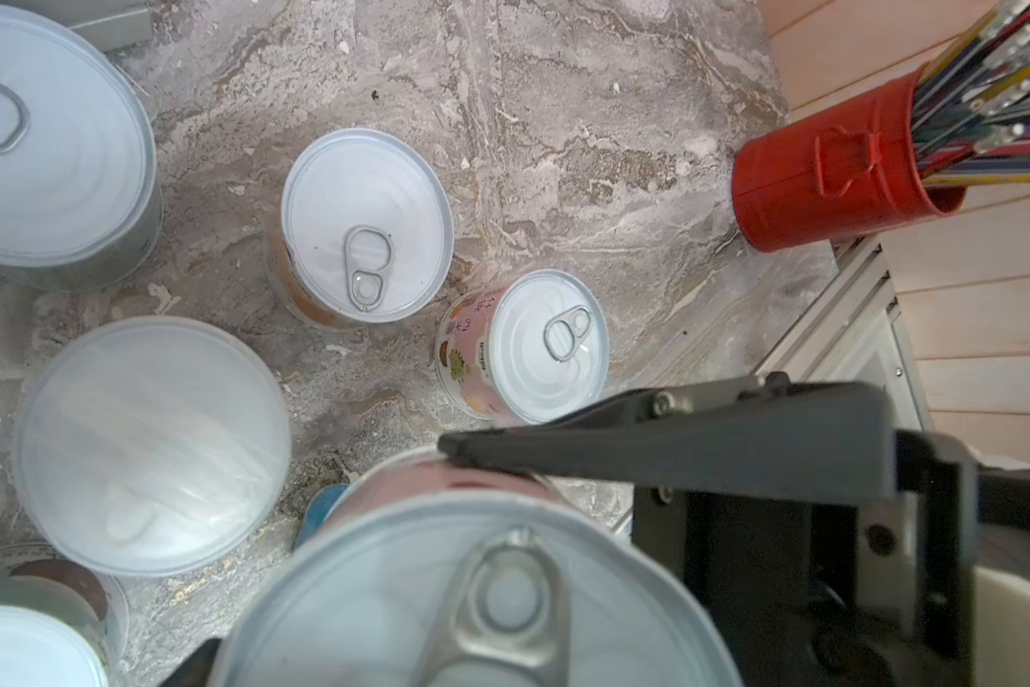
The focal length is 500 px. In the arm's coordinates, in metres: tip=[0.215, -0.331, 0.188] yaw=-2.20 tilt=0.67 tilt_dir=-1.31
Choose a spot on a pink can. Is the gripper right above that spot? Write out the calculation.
Pink can: pixel (465, 649)
Where the gripper would land: (442, 663)
Offset right in the picture ~ -0.011 m, ignoring height (the point only appears right of the landing spot because of the viewpoint)
Offset up in the picture ~ 0.017 m
Picture right, in the arm's axes = (cos(yaw), sin(yaw)) = (cos(-2.20), sin(-2.20)) = (-0.589, -0.808)
Picture up, in the arm's axes = (-sin(yaw), cos(yaw)) = (0.808, -0.589)
Move = offset right * picture right + offset up * picture up = -0.011 * (-0.589, -0.808) + 0.017 * (0.808, -0.589) = (0.020, -0.001) m
New position = tip + move = (0.215, -0.331) + (0.020, -0.001) = (0.235, -0.332) m
Length of the move = sqrt(0.020**2 + (-0.001)**2) = 0.02002 m
Lined up (within 0.02 m)? 0.02002 >= 0.02, so no
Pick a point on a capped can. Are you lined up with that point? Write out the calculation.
Capped can: pixel (150, 440)
Where the gripper would land: (442, 663)
Offset right in the picture ~ -0.053 m
Offset up in the picture ~ 0.036 m
Picture right, in the arm's axes = (cos(yaw), sin(yaw)) = (cos(-2.20), sin(-2.20)) = (-0.589, -0.808)
Picture up, in the arm's axes = (-sin(yaw), cos(yaw)) = (0.808, -0.589)
Move = offset right * picture right + offset up * picture up = -0.053 * (-0.589, -0.808) + 0.036 * (0.808, -0.589) = (0.060, 0.022) m
New position = tip + move = (0.215, -0.331) + (0.060, 0.022) = (0.275, -0.309) m
Length of the move = sqrt(0.060**2 + 0.022**2) = 0.064 m
Lined up (within 0.02 m)? 0.064 >= 0.02, so no
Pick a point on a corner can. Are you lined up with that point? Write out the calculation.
Corner can: pixel (3, 139)
Where the gripper would land: (442, 663)
Offset right in the picture ~ -0.096 m
Offset up in the picture ~ 0.124 m
Picture right, in the arm's axes = (cos(yaw), sin(yaw)) = (cos(-2.20), sin(-2.20)) = (-0.589, -0.808)
Picture up, in the arm's axes = (-sin(yaw), cos(yaw)) = (0.808, -0.589)
Move = offset right * picture right + offset up * picture up = -0.096 * (-0.589, -0.808) + 0.124 * (0.808, -0.589) = (0.157, 0.005) m
New position = tip + move = (0.215, -0.331) + (0.157, 0.005) = (0.372, -0.326) m
Length of the move = sqrt(0.157**2 + 0.005**2) = 0.157 m
Lined up (within 0.02 m)? 0.157 >= 0.02, so no
